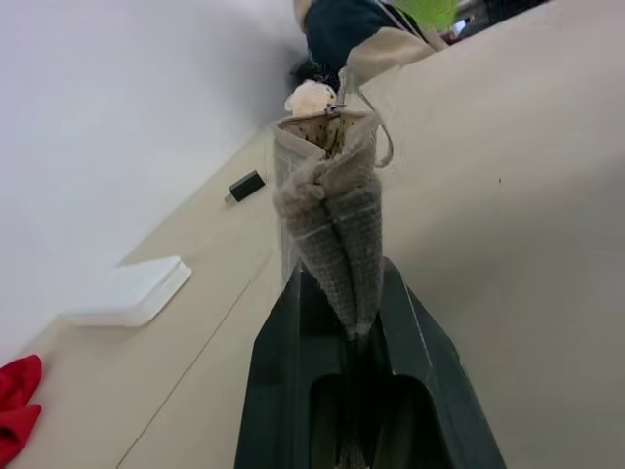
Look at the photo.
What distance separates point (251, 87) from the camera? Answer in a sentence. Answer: Point (251, 87) sits about 86 cm away.
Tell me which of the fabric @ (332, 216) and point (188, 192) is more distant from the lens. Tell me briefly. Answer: Point (188, 192).
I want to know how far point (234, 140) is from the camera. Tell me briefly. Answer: Estimated at 81 cm.
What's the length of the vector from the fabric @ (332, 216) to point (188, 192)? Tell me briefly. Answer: Looks like 69 cm.
